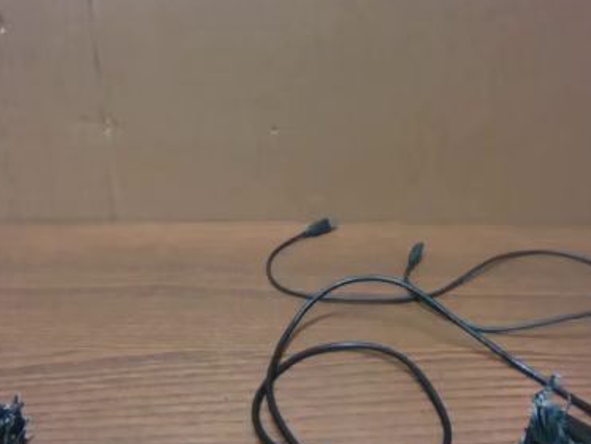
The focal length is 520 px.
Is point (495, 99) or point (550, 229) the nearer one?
point (495, 99)

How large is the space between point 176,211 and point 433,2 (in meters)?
0.370

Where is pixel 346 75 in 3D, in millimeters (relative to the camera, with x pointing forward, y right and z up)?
(574, 55, 161)

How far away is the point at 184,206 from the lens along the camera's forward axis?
0.628 m

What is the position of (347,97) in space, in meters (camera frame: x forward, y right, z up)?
(0.584, 0.058, 0.139)

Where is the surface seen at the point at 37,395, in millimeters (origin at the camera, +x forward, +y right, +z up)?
(349, -182, -122)

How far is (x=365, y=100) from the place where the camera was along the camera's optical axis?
0.586 meters

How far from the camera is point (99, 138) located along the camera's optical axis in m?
0.589

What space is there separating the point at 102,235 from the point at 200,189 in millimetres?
127

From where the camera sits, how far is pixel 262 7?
1.785ft

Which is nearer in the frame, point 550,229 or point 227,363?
point 227,363

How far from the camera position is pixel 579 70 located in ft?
1.907

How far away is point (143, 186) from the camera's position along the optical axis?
61.4cm

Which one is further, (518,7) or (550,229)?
(550,229)

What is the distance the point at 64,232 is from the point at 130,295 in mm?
183

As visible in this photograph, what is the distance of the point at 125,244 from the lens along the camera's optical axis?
1.871 feet

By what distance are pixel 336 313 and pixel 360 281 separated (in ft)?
0.155

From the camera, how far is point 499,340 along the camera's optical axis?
42.5 centimetres

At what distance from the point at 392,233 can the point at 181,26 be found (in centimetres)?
33.0

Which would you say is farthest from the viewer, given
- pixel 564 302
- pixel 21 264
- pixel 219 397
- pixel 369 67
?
pixel 369 67

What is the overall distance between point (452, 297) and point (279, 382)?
0.201 metres

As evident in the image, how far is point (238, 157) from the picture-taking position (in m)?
0.606

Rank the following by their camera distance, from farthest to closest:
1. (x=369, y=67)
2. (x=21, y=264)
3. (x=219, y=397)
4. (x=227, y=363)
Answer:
(x=369, y=67) > (x=21, y=264) > (x=227, y=363) > (x=219, y=397)
